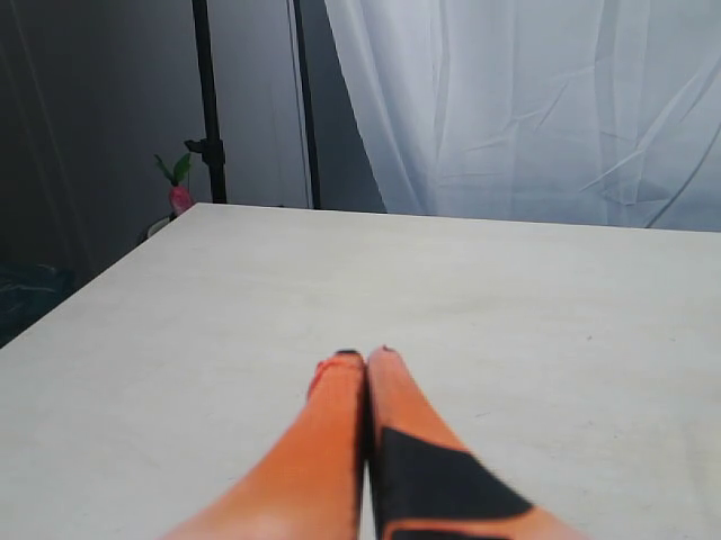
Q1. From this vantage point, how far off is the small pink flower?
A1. about 943 millimetres

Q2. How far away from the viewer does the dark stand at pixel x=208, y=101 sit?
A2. about 751 millimetres

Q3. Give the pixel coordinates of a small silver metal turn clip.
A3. No small silver metal turn clip in view, so I can't say.

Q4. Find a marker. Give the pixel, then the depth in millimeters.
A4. No marker in view, so I can't say.

